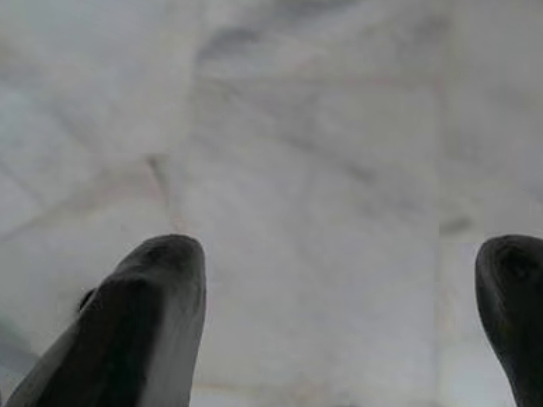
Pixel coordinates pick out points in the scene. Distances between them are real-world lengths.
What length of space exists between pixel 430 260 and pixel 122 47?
0.507 metres

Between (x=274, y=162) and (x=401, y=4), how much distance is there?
29.7 cm

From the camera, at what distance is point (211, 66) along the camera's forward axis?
0.775 m

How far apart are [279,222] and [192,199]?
116 millimetres

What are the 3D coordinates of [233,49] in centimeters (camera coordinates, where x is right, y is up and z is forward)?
(-5.2, 20.8, 77.8)

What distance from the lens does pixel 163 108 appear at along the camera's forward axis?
770 millimetres

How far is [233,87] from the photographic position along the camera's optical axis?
0.760 meters

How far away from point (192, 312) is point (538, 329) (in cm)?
5.0

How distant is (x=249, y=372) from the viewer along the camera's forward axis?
653mm

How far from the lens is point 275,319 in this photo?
0.663 meters

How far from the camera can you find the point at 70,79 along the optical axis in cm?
80.6

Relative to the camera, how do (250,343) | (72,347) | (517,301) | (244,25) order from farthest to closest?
1. (244,25)
2. (250,343)
3. (517,301)
4. (72,347)

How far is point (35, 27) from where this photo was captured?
82.9cm

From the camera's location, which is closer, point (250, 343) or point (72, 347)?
point (72, 347)

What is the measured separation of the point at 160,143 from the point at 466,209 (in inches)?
15.49

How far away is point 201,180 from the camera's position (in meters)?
0.728

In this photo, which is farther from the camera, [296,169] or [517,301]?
[296,169]

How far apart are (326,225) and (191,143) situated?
20.7 centimetres

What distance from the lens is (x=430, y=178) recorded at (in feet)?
2.275

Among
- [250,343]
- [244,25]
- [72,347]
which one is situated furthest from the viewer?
[244,25]

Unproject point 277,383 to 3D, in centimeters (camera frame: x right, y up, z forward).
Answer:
(0.6, -20.4, 64.4)

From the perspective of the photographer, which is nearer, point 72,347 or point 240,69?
point 72,347

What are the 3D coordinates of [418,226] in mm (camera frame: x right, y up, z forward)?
(171, -27, 673)
